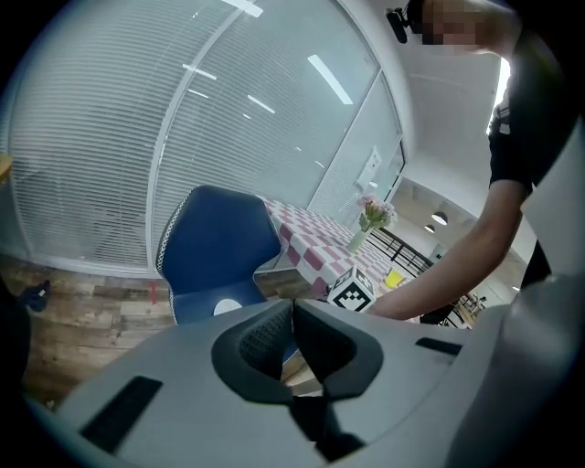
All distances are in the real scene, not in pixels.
The point at (383,165) and the point at (172,192) are 2358 mm apart.
Between the point at (194,215) and the point at (390,120), the one that lies farther from the camera is the point at (390,120).
In camera coordinates, the point at (383,165) has a depth of 1678 mm.
Looking through the camera, the point at (316,243) is about 583 mm away.
